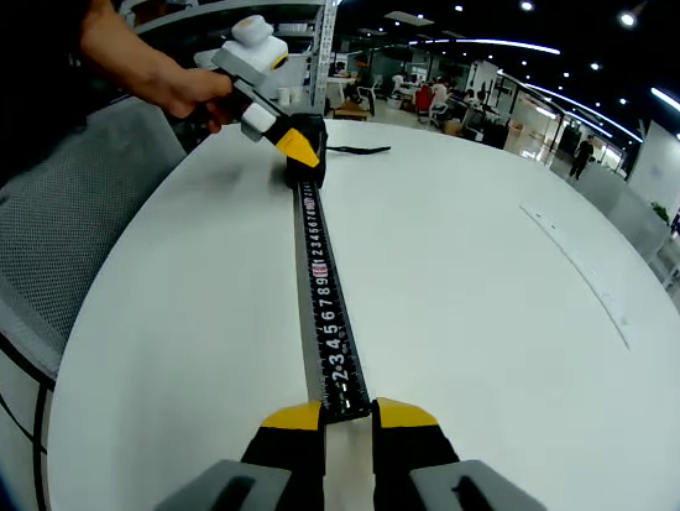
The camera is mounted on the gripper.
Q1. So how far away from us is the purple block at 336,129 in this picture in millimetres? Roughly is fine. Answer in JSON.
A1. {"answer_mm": null}

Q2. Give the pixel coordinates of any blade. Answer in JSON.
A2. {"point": [319, 281]}

